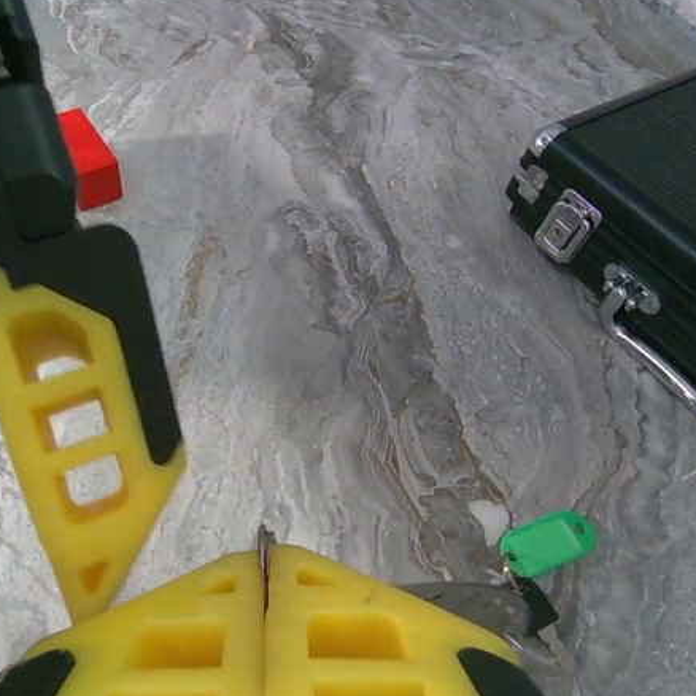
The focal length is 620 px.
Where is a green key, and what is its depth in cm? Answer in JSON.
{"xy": [547, 541], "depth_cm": 28.6}
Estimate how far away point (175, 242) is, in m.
0.378
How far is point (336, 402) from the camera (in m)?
0.324
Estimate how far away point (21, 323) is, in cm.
9.0
